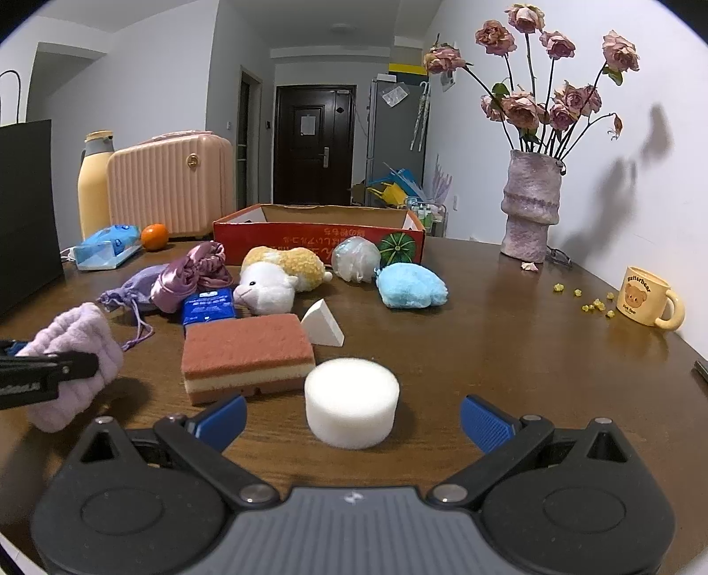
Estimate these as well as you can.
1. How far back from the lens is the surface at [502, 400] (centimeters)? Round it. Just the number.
24
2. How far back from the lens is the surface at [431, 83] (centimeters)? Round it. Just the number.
240
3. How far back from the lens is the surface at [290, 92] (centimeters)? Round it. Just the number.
391
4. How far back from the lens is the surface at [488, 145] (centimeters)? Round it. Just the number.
132
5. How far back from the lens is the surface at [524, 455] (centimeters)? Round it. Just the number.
7
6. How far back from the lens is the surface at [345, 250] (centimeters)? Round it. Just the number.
42
